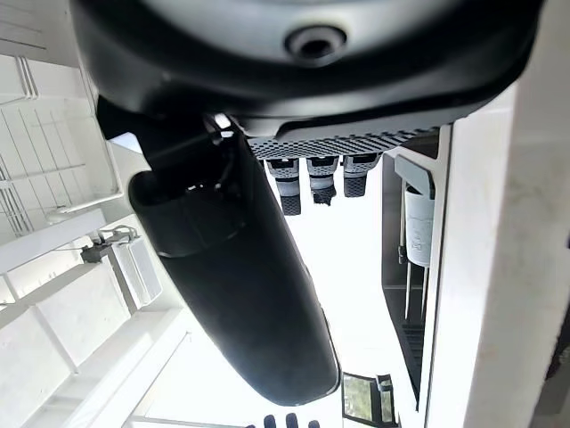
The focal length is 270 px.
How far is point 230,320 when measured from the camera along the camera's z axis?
68 millimetres

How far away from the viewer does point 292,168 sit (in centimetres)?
14.9

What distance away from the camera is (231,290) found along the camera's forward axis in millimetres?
65

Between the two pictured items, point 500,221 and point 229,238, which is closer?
point 229,238

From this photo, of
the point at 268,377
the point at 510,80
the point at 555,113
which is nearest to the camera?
the point at 510,80

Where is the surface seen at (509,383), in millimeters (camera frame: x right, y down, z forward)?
(201, 145, 239)

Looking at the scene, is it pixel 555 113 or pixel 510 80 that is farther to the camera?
pixel 555 113

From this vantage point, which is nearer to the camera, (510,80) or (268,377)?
(510,80)

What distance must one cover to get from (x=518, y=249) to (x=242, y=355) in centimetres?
22.2

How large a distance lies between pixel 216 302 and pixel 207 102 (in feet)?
0.15

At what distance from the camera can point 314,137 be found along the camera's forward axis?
0.204 feet

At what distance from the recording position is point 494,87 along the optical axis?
0.05 m

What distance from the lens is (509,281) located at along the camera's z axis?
0.680ft

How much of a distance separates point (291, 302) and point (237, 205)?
0.03 m

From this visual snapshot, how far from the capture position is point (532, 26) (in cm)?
4.1

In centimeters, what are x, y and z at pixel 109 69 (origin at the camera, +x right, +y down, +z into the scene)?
(-3.0, -2.6, 4.6)

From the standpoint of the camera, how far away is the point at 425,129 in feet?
0.20

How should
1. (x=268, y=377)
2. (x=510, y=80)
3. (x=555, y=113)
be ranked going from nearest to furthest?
(x=510, y=80) → (x=268, y=377) → (x=555, y=113)

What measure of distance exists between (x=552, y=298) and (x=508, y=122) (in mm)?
143

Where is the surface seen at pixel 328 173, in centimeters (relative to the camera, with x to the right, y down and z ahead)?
(2.8, -3.1, 17.3)

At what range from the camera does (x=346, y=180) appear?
0.18m

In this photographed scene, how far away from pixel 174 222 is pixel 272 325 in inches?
1.41

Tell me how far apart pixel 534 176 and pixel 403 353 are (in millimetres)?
410
